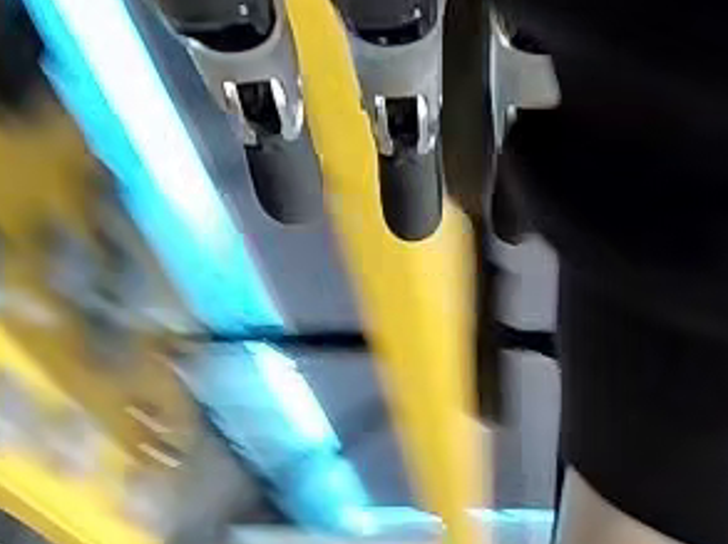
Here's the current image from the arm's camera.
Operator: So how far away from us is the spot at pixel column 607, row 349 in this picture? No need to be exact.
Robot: Depth: 0.06 metres.
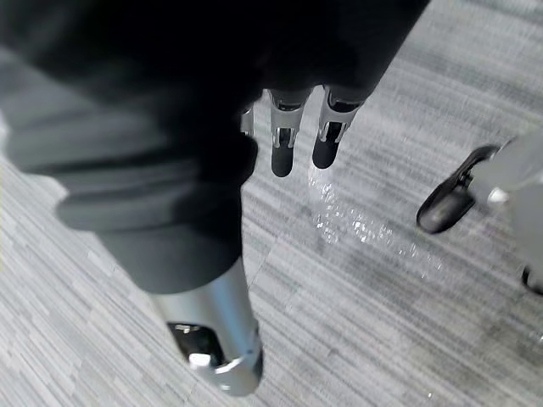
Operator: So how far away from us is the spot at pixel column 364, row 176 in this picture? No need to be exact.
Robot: Depth: 0.57 metres.
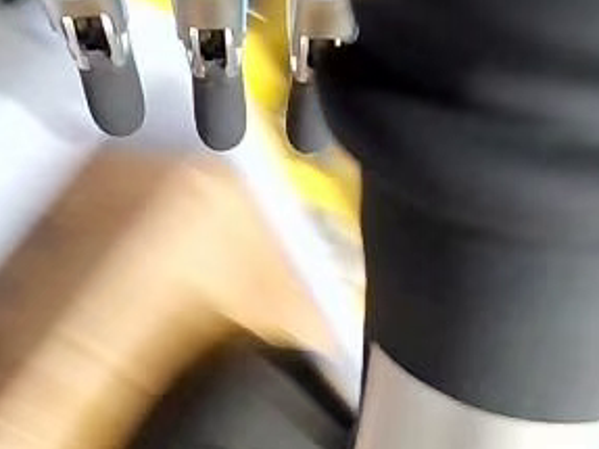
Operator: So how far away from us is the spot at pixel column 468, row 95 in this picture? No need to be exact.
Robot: Depth: 0.06 metres.
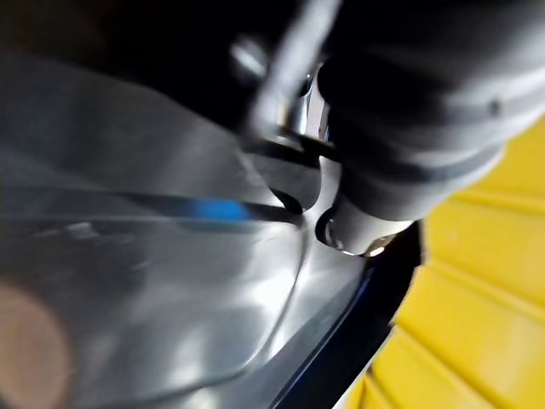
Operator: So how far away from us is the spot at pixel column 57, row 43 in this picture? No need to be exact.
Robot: Depth: 0.07 metres.
